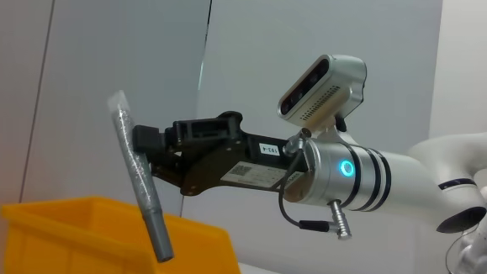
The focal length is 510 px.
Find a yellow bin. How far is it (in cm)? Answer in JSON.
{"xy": [93, 236], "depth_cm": 45.2}
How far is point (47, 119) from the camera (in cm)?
61.1
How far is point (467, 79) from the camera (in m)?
1.949
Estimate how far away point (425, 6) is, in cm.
85.0
